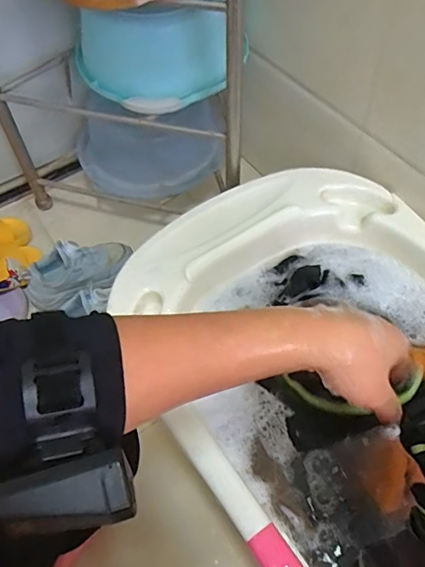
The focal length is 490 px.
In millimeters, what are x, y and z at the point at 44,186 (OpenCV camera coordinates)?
(-364, -209, 1058)

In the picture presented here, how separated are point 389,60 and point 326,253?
0.946 feet

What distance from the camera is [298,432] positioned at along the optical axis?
0.486 m

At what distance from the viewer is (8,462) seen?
26.0 centimetres

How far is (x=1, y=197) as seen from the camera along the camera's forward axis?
1129 mm

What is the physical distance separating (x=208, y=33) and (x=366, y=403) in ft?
2.014

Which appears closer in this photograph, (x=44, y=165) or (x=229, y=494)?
(x=229, y=494)

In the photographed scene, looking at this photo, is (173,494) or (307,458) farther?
(173,494)

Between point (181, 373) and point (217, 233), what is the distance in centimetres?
48.2

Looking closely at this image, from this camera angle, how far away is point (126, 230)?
1078 millimetres

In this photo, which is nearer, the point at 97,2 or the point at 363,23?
the point at 97,2

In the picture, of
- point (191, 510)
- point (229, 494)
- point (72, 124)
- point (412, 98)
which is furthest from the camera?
point (72, 124)

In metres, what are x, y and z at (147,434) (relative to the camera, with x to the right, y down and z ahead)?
(-0.106, 0.247, 0.808)

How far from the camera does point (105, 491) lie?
0.805 ft

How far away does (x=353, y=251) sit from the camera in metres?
0.798

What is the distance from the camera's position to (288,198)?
2.595 ft

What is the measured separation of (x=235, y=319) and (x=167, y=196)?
0.722 metres

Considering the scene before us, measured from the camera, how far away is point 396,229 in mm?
766

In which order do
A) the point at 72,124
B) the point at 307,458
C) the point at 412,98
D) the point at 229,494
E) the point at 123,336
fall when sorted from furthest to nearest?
the point at 72,124 → the point at 412,98 → the point at 307,458 → the point at 229,494 → the point at 123,336

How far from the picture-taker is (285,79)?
86.0 centimetres

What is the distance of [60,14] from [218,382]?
0.946 metres

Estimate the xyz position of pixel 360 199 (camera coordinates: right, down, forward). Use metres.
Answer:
(0.234, -0.134, 0.785)

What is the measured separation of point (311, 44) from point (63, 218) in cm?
63.7
